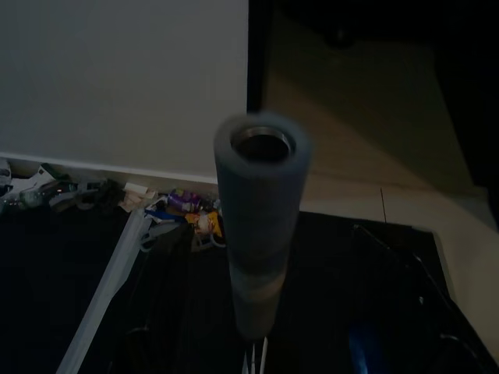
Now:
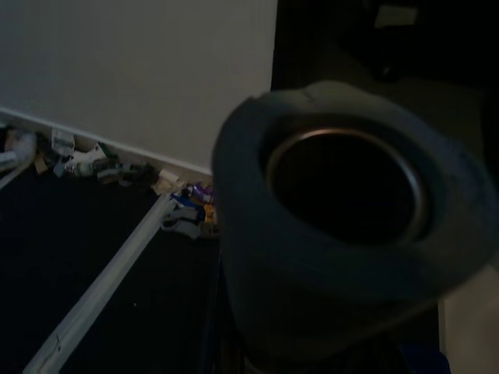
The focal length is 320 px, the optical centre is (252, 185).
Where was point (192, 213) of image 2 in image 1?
[173, 226]
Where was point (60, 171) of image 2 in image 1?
[1, 207]
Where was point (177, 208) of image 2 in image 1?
[154, 224]
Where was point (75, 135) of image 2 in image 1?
[9, 161]
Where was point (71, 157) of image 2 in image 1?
[9, 187]
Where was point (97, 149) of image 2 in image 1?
[42, 172]
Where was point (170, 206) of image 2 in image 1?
[145, 223]
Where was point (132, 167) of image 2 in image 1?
[89, 185]
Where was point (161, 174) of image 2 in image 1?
[126, 188]
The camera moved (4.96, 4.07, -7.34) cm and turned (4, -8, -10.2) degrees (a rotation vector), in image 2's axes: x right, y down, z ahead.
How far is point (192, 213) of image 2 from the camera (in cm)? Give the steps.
Match in image 1: (173, 226)
Lens distortion: small
Without the rotation = (173, 226) rotated by (-4, 8, 10.2) degrees = (211, 237)
Disparity in y = 237 - 213 = 24 px
Pixels from centre = 237 - 185 = 52 px
Depth = (focal length · move down - pixels from centre · move ahead) / disparity = (320 · 4.07 - 52 · (-7.34)) / 24 = (1302.4 - (-381.68)) / 24 = 1684.08 / 24 = 70.2 cm
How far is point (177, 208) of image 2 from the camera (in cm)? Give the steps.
Match in image 1: (154, 224)
Lens distortion: small
Without the rotation = (154, 224) rotated by (-4, 8, 10.2) degrees = (193, 231)
Disparity in y = 231 - 208 = 23 px
Pixels from centre = 231 - 185 = 46 px
Depth = (focal length · move down - pixels from centre · move ahead) / disparity = (320 · 4.07 - 46 · (-7.34)) / 23 = (1302.4 - (-337.64)) / 23 = 1640.04 / 23 = 71.3 cm
